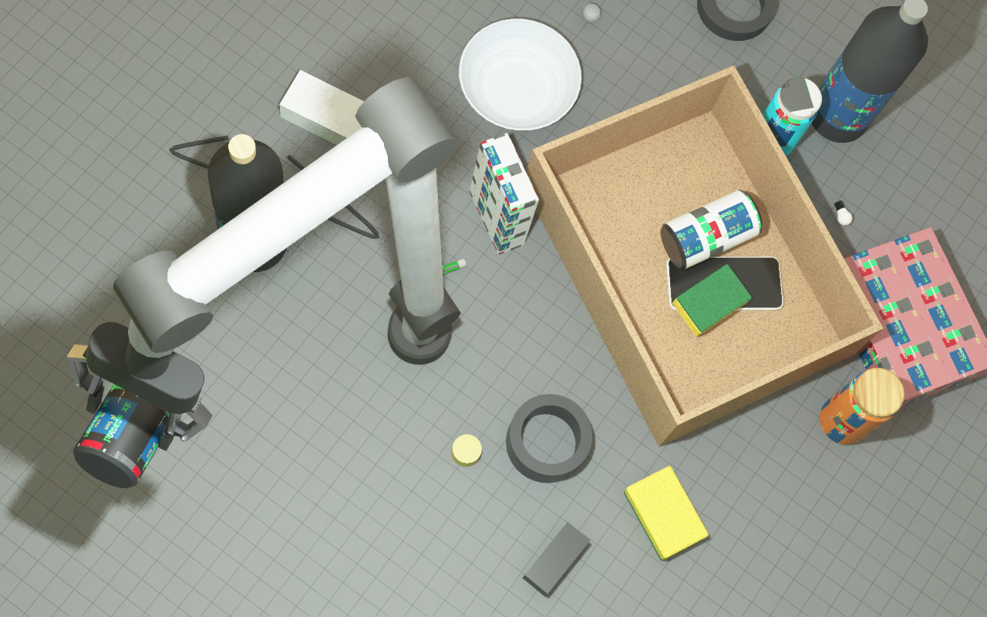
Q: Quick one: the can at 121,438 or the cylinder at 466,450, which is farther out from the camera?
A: The cylinder.
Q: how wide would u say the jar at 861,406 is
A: 6 centimeters.
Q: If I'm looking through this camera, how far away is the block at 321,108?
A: 214 centimeters.
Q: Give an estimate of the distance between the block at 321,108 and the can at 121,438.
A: 65 centimeters.
